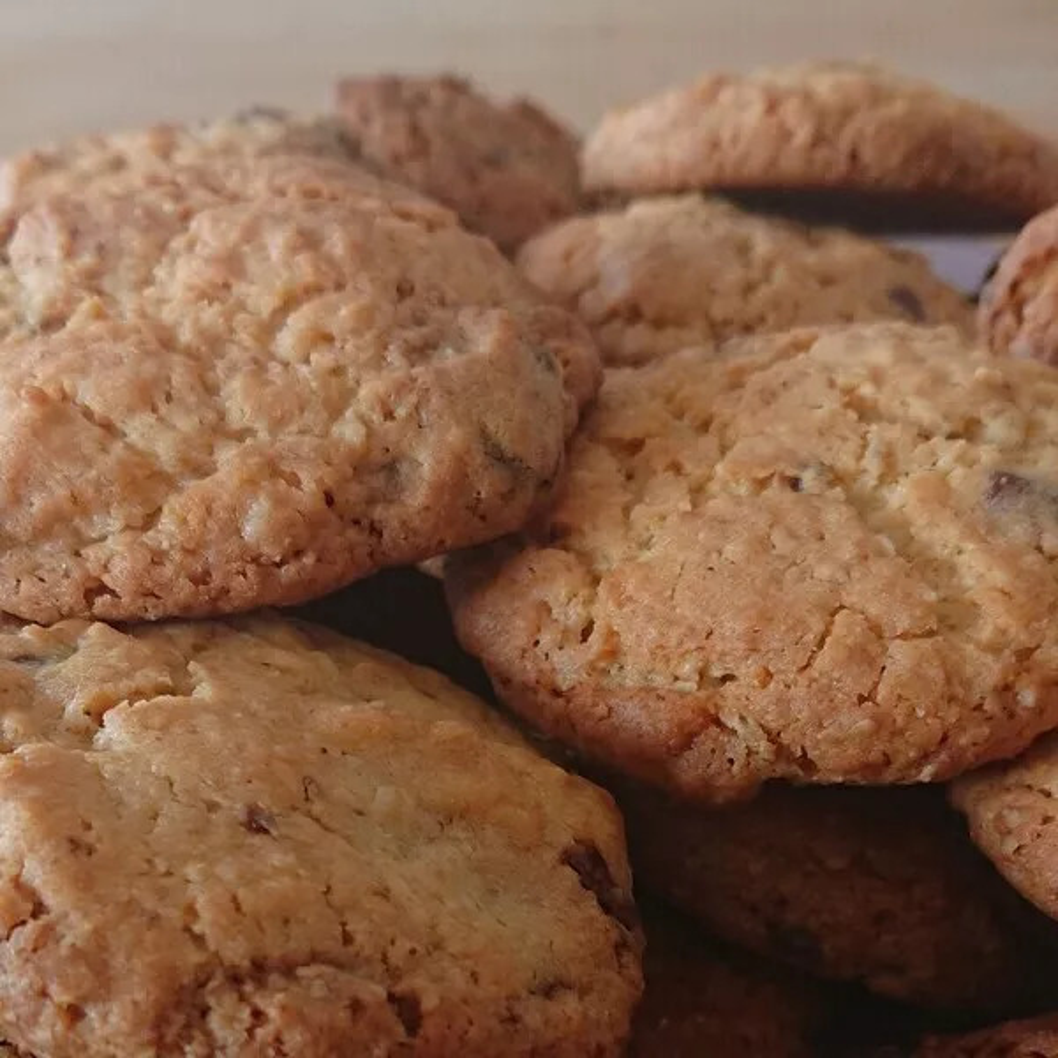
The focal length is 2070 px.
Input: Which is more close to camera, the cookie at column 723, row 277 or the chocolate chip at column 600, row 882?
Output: The chocolate chip is nearer.
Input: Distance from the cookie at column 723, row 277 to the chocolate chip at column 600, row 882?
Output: Around 3.7 in.
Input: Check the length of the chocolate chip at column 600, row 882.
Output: About 0.4 in, I think.
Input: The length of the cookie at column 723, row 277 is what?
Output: 2.3 in or so.
